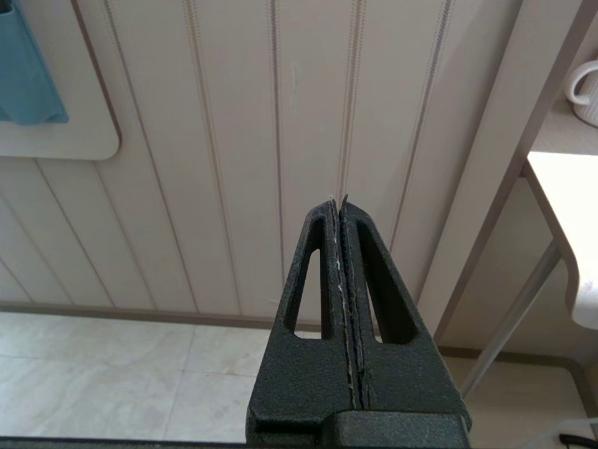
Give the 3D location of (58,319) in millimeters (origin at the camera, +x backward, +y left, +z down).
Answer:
(-1113, 670, 265)

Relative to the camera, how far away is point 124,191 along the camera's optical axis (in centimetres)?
79.6

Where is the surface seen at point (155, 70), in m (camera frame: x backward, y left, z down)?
(-0.624, 0.221, -0.237)

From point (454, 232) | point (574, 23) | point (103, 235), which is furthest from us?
point (103, 235)

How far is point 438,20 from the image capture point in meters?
0.547

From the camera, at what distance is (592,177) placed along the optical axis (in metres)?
0.448

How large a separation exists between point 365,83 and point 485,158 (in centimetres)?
21.0

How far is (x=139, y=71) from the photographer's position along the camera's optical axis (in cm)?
62.5

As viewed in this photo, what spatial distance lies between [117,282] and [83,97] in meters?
0.515

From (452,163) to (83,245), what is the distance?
804 mm

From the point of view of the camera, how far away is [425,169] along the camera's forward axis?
71.1 centimetres

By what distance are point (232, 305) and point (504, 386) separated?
0.716 metres

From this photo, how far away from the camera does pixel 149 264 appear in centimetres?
94.7

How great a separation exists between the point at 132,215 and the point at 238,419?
52.2cm

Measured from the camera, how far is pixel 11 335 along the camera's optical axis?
109.3cm

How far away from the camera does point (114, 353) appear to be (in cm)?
103.4

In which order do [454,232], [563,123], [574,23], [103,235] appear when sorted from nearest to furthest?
[574,23] < [563,123] < [454,232] < [103,235]

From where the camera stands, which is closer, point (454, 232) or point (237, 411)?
point (454, 232)

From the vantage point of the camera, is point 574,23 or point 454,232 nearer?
point 574,23

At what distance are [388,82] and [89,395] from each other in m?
0.968

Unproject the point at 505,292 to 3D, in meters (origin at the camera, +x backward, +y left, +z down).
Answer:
(-0.875, -0.456, 0.151)

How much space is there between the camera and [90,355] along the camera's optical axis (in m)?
1.036
